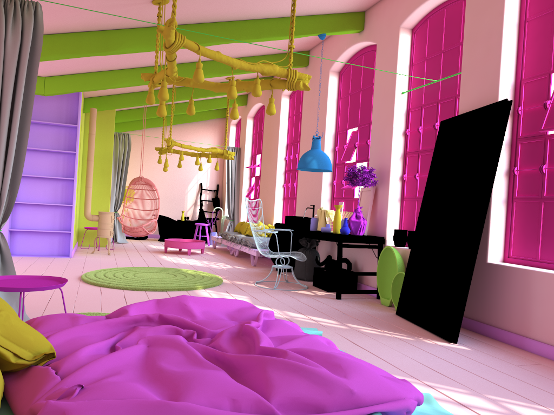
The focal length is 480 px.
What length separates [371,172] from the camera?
6.32 m

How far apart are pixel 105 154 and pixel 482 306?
8.64 m

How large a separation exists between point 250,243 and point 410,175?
3.92 metres

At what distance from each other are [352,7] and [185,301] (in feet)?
17.9

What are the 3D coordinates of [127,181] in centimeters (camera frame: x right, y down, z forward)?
(-435, -92, 1396)

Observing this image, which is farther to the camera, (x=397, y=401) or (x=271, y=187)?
(x=271, y=187)

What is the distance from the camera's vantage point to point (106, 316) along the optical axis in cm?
280

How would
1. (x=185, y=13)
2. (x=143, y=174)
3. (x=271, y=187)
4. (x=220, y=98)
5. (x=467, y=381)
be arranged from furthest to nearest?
(x=143, y=174) → (x=220, y=98) → (x=271, y=187) → (x=185, y=13) → (x=467, y=381)

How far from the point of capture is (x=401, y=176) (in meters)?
6.37

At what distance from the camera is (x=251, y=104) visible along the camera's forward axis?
40.9ft

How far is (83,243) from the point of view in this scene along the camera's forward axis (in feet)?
34.7

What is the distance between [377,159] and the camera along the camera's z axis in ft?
21.7

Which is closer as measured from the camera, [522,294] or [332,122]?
[522,294]

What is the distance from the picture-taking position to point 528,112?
456 centimetres

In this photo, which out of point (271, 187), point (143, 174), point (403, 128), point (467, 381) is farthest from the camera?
point (143, 174)

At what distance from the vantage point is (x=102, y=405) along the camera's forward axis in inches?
61.2

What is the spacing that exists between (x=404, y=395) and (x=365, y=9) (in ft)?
20.5

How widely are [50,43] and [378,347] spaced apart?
16.5 ft

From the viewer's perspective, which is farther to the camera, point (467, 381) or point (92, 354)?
point (467, 381)

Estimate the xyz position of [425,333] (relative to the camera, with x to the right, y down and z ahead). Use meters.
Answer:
(1.40, 1.14, 4.53)

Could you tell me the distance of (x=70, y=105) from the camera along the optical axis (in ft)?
28.2

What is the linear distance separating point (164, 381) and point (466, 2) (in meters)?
5.01

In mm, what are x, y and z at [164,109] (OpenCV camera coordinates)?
(-1121, -1036, 4790)
